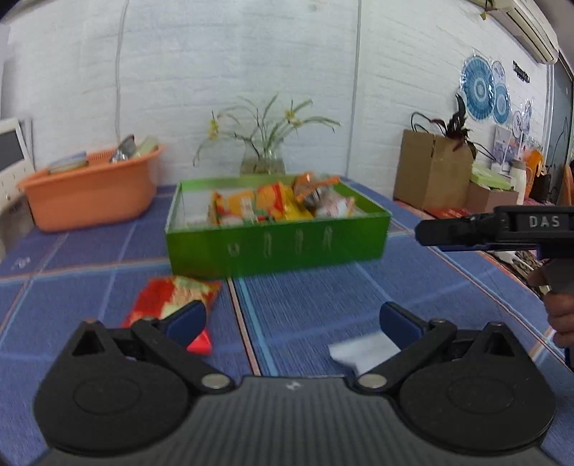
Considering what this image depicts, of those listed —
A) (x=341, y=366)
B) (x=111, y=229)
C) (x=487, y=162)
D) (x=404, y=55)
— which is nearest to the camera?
(x=341, y=366)

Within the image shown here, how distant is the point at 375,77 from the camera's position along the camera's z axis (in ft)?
2.290

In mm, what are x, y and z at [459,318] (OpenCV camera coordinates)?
(187, 92, 256)

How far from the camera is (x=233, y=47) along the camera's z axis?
53.9 cm

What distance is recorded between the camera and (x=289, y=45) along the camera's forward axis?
0.581 metres

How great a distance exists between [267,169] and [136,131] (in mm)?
360

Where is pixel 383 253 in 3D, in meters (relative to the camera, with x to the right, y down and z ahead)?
(0.129, 0.023, 0.381)

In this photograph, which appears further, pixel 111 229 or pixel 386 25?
pixel 386 25

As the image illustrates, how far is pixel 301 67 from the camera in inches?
24.52

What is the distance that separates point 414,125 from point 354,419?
968 mm

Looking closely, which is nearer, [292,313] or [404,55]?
[292,313]

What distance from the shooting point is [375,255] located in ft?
1.182

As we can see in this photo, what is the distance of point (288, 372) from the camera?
0.648 ft

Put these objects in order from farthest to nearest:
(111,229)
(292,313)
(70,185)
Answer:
(111,229)
(70,185)
(292,313)

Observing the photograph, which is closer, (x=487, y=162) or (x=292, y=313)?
(x=292, y=313)

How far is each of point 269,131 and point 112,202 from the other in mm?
396

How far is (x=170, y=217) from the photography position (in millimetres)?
285

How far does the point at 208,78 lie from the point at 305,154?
34.9cm

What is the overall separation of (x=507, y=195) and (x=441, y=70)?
0.553 meters

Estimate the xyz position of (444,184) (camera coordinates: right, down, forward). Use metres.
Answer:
(0.495, -0.179, 0.782)

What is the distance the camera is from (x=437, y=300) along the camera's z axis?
287mm

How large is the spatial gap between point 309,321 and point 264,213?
132 millimetres

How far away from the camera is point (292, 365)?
20.5cm
